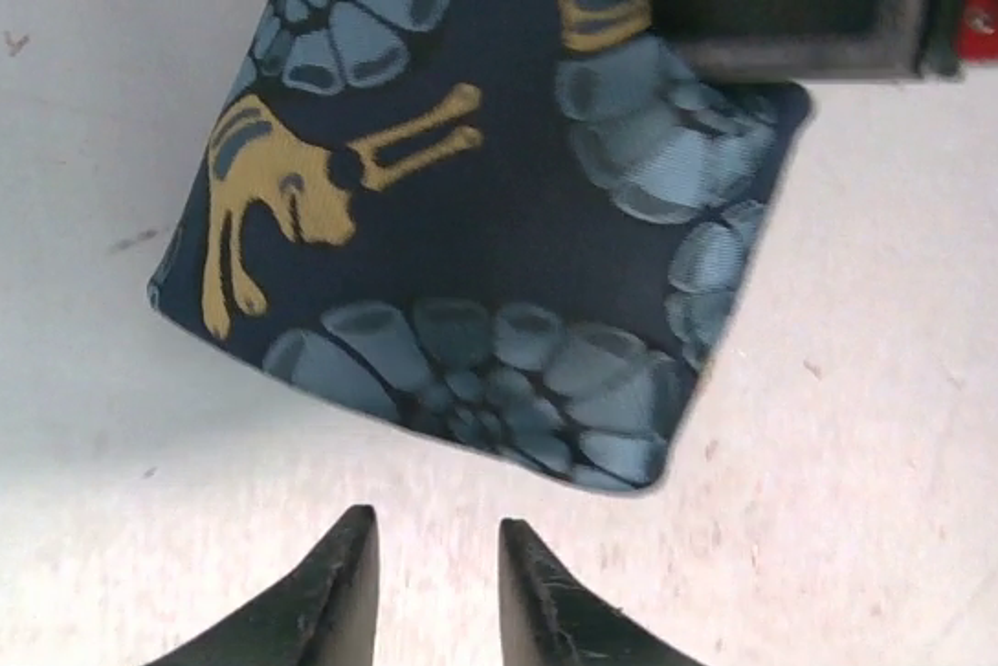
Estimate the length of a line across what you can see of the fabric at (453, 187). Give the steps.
Actual size ≈ 8.3 cm
Opposite edges: (227, 97), (737, 301)
Size in pixels = sqrt((737 - 227)^2 + (301 - 97)^2) = 549 px
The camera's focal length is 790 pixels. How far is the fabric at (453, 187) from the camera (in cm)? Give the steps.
Distance = focal length * actual size / size in pixels = 790 * 8.3 / 549 = 11.9 cm
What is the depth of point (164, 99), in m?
0.148
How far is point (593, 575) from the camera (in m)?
0.211
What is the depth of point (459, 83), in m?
0.107
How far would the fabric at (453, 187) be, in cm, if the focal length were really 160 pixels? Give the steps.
Distance = focal length * actual size / size in pixels = 160 * 8.3 / 549 = 2.4 cm
